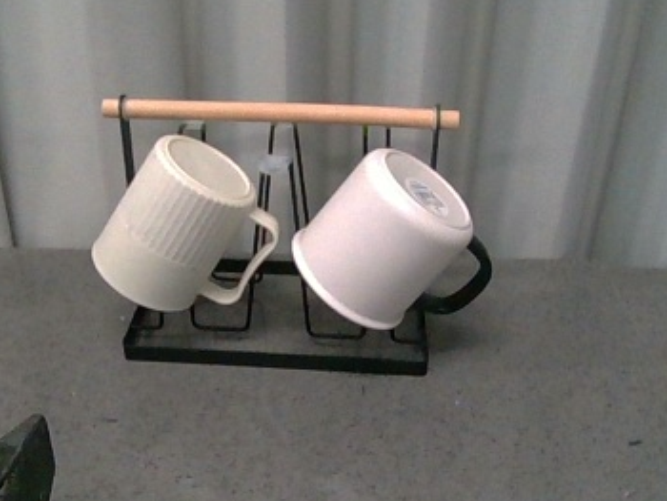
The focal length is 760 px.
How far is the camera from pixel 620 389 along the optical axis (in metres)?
0.552

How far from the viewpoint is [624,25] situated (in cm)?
63.9

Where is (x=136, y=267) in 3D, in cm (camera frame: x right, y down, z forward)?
(-13.1, 1.1, 49.6)

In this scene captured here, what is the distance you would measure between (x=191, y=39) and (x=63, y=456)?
1.183 feet

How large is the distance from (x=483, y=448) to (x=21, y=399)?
31.5 cm

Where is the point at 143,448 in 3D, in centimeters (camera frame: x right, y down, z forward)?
(-12.2, 12.8, 48.0)

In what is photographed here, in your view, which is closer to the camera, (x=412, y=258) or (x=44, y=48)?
(x=412, y=258)

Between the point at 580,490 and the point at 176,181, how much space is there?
311mm

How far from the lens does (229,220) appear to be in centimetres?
49.2

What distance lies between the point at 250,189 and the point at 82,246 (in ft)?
0.877

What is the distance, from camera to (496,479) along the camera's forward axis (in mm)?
471

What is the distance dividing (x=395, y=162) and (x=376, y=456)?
0.618 ft

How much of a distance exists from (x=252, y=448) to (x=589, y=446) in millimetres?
218

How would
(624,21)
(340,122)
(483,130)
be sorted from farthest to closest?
(483,130), (624,21), (340,122)

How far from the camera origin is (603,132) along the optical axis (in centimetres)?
68.5

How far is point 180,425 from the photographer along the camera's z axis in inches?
19.64

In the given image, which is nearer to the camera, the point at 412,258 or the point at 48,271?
the point at 412,258

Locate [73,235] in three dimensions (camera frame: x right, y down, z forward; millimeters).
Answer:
(-247, -14, 705)

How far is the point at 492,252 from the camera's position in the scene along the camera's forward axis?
2.456 feet

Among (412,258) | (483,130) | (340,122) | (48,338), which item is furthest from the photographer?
(483,130)

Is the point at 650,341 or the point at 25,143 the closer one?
the point at 650,341

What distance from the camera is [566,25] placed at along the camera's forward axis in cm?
62.4

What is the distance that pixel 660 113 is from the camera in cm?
68.5
